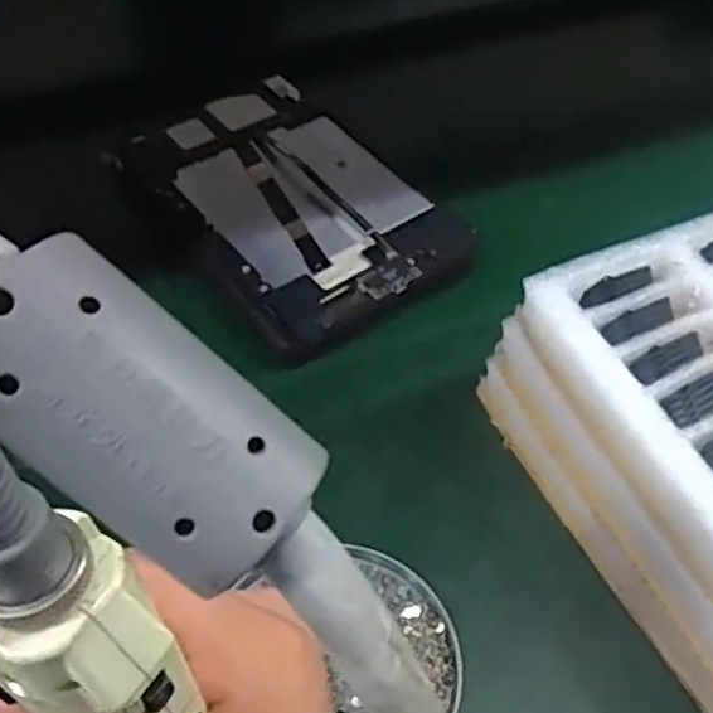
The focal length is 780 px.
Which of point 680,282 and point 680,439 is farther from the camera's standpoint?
point 680,282

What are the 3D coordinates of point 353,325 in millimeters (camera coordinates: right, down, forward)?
(-2, -18, 472)

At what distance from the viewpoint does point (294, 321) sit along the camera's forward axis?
18.23 inches

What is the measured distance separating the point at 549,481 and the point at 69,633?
1.023ft

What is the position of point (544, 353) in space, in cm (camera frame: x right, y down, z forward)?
(9.3, -0.2, 38.5)

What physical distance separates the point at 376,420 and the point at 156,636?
29.6cm

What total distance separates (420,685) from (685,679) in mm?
311

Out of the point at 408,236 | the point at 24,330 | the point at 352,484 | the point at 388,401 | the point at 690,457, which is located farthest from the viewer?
the point at 408,236

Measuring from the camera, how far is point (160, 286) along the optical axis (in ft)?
1.703

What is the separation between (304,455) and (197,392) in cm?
1.3

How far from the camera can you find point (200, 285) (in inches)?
19.90

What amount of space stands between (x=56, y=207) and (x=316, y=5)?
0.375 metres

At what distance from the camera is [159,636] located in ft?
0.514

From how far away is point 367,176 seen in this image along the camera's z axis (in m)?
0.550

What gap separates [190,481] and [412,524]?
339 mm

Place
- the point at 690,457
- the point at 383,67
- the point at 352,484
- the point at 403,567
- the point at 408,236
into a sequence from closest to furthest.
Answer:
the point at 690,457 → the point at 403,567 → the point at 352,484 → the point at 408,236 → the point at 383,67

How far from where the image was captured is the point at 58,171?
808 millimetres

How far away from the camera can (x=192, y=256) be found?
0.512 meters

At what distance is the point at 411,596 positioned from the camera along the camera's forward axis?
0.372 metres

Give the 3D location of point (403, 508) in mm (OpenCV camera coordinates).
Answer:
(25, 79, 408)

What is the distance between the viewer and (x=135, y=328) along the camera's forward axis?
0.246 feet

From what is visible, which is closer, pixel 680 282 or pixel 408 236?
pixel 680 282

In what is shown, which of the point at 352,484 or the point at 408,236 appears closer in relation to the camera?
the point at 352,484
